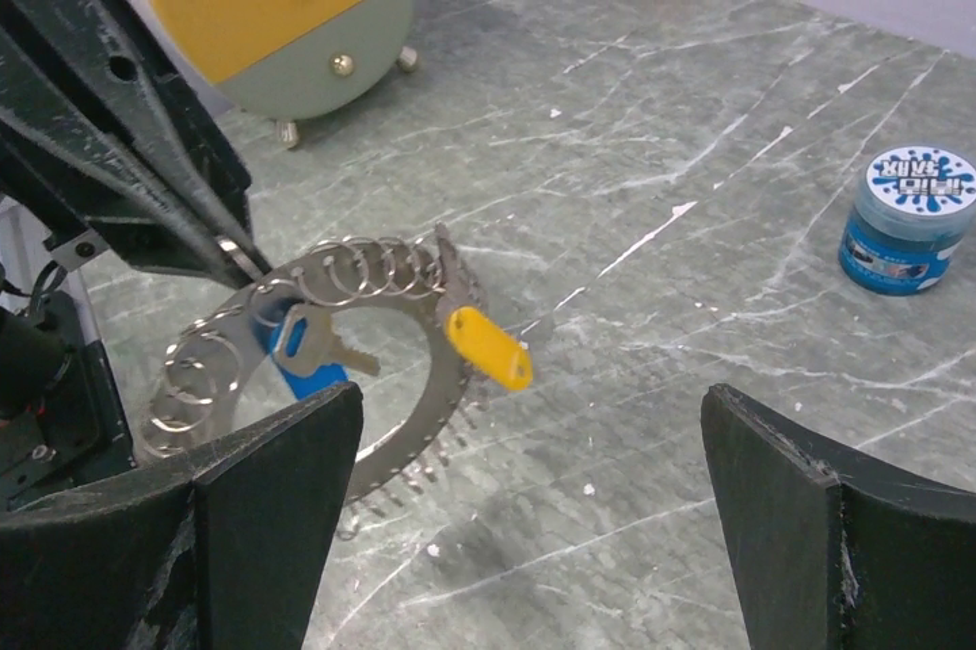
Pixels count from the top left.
(1) If one were laid flat on top of the other, which could completely hide the other from above, the round blue jar or the yellow-tagged key at (485,345)?
Solution: The round blue jar.
(2) In the image, which direction should the yellow-tagged key at (485,345) be nudged to increase its distance from the round blue jar, right or left?
Solution: Left.
(3) Would a person facing the camera see the round blue jar to the left of the yellow-tagged key at (485,345)?
Solution: Yes.
(4) Would recording the width of the round blue jar in place of the width of the yellow-tagged key at (485,345) underestimate or overestimate the true width of the yellow-tagged key at (485,345)?
Solution: Overestimate.
(5) After applying np.flipud to the image, which would appear higher, the yellow-tagged key at (485,345) or the round blue jar?
Solution: The yellow-tagged key.
(6) If two balls were rolled at equal speed straight from the camera, one to the yellow-tagged key at (485,345) and one to the round blue jar, which object would be hit later, the round blue jar or the yellow-tagged key at (485,345)?
Solution: The round blue jar.
